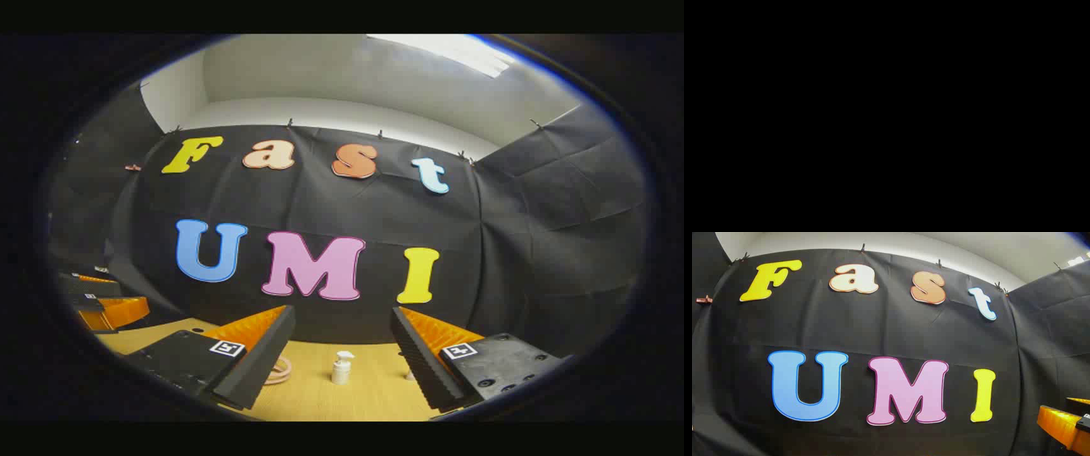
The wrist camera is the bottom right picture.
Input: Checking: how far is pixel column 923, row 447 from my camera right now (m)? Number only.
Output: 0.691
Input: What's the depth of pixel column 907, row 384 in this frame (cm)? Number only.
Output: 76.0
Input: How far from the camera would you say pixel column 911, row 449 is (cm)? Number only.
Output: 67.7
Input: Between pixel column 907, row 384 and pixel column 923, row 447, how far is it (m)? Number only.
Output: 0.358
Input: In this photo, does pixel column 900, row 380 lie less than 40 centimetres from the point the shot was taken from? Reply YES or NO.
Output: NO
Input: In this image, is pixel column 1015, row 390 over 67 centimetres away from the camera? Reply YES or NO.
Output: YES
